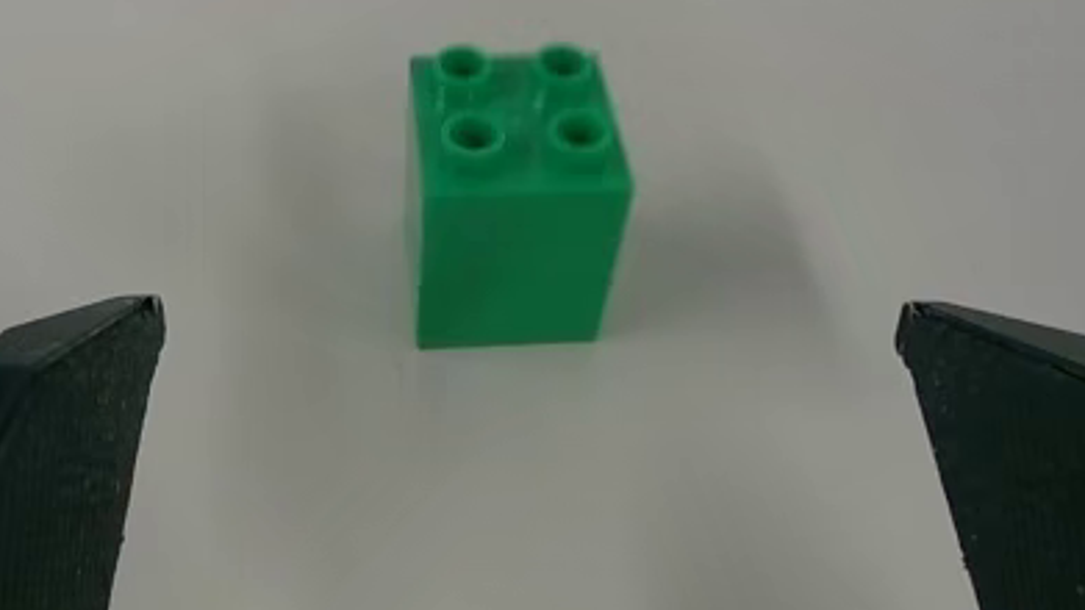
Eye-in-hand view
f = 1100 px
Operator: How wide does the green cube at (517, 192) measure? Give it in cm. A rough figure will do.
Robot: 3 cm
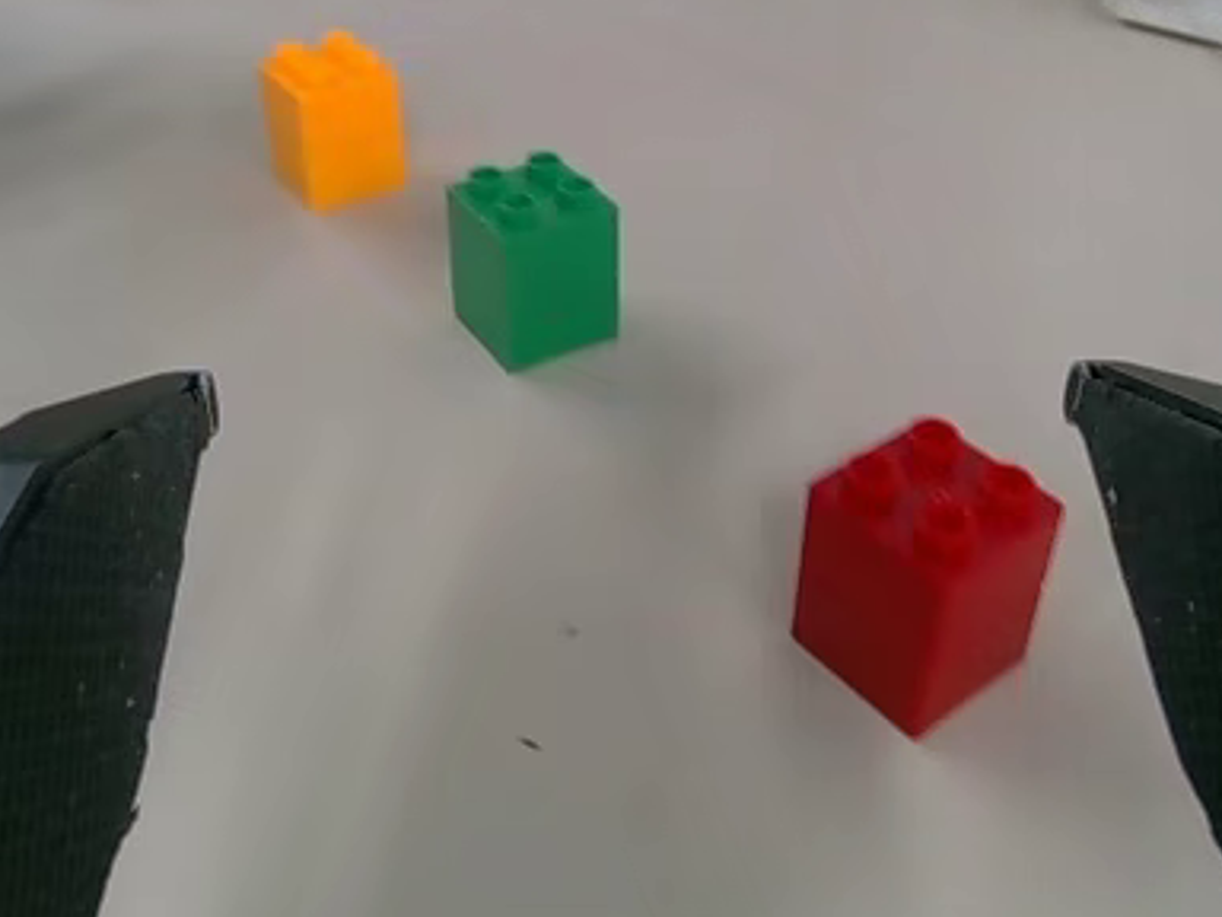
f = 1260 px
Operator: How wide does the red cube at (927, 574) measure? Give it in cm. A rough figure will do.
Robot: 5 cm
